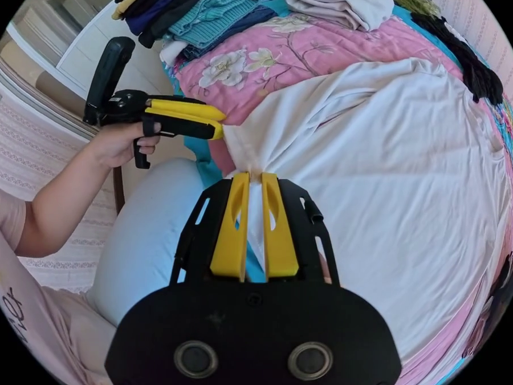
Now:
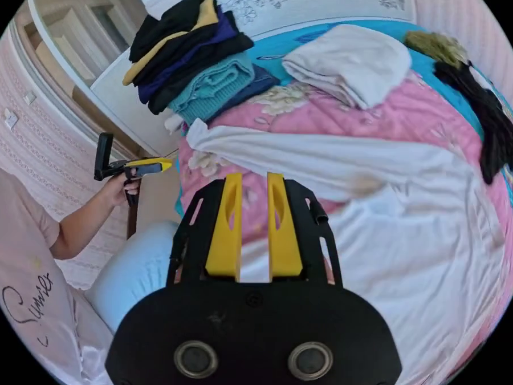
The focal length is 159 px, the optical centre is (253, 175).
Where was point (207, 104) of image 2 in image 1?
[213, 25]
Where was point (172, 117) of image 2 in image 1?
[170, 47]
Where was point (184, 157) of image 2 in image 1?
[190, 82]
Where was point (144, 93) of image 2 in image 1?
[138, 22]
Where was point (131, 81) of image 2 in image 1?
[122, 14]
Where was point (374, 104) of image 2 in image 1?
[373, 28]
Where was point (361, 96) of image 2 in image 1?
[363, 18]
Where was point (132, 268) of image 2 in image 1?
[148, 223]
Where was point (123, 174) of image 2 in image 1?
moved
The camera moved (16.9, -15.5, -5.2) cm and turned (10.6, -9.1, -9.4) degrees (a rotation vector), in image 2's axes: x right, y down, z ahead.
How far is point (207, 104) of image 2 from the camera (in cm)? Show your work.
Same point in image 1: (213, 25)
Lens distortion: too large to triangulate
Estimated depth ≈ 50.0 cm
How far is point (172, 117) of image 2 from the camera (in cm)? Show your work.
Same point in image 1: (170, 47)
Lens distortion: too large to triangulate
Estimated depth ≈ 55.1 cm
